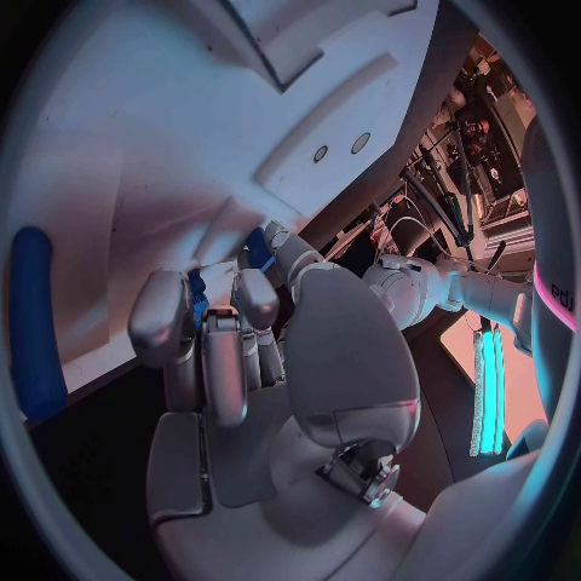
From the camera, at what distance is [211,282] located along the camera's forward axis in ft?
0.562

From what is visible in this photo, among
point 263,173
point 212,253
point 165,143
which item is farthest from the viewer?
point 212,253

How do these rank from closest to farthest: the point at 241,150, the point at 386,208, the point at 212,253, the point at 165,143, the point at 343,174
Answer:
the point at 165,143 < the point at 241,150 < the point at 212,253 < the point at 343,174 < the point at 386,208

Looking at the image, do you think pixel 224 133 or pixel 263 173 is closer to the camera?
pixel 224 133

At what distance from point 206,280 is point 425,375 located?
220.6 cm

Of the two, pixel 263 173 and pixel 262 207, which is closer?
pixel 263 173

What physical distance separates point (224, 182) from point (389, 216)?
4.872 ft

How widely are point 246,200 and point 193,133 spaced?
5.7 cm

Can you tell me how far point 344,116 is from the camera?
76 millimetres

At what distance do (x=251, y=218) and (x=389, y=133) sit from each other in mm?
182

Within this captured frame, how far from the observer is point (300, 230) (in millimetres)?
241

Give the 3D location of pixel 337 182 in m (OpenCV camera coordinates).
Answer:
(0.057, -0.097, 0.162)

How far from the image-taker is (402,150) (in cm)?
22.6

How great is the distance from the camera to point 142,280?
8.2 centimetres

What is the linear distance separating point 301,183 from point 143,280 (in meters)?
0.129

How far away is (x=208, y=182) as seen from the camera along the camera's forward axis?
0.229 feet

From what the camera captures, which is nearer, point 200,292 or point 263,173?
point 263,173

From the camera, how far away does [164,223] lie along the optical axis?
0.067 metres

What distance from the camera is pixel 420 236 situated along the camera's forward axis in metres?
1.041

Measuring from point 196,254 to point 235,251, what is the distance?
37 millimetres

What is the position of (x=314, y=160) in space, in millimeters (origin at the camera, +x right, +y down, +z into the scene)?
(20, -74, 100)

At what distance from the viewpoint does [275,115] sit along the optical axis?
6.1 centimetres

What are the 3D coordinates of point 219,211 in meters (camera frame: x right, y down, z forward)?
(-0.042, -0.040, 0.093)
